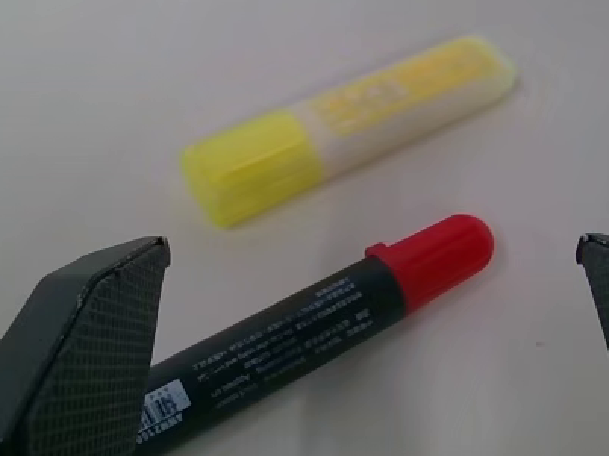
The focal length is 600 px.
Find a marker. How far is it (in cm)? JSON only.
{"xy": [314, 317], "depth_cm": 13.5}
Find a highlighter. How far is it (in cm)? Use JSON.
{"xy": [346, 128], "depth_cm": 17.3}
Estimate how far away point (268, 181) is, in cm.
16.4
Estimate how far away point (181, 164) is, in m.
0.18
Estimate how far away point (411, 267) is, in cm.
14.4
